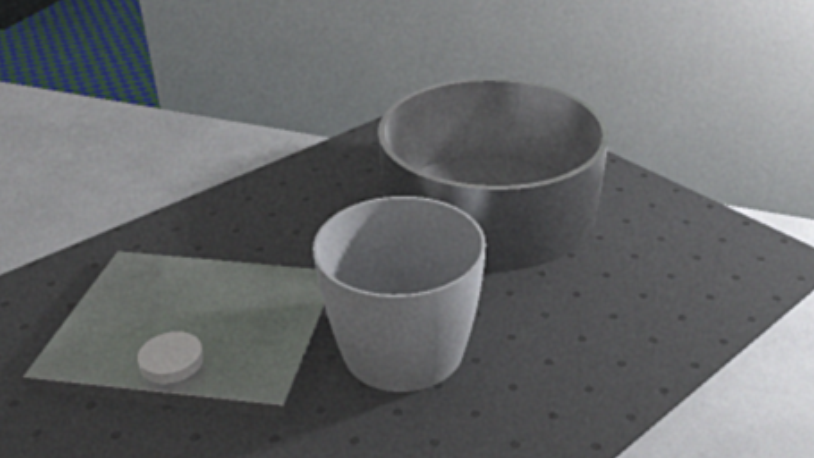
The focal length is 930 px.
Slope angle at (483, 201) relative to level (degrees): 89°
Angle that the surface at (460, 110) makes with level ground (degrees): 88°
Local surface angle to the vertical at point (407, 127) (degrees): 2°
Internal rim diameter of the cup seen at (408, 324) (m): 0.086 m
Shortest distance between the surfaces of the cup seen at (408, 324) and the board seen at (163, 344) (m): 0.014 m
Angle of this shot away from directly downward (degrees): 55°
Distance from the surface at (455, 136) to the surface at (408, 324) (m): 0.255 m
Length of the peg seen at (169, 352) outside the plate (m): 0.007 m
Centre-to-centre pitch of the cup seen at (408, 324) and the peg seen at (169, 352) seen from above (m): 0.125 m
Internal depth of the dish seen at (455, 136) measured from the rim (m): 0.059 m
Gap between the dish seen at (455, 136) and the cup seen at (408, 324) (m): 0.035 m
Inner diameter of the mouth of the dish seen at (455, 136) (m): 0.142 m
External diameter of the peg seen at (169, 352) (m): 0.033 m
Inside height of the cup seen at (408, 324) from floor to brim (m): 0.066 m
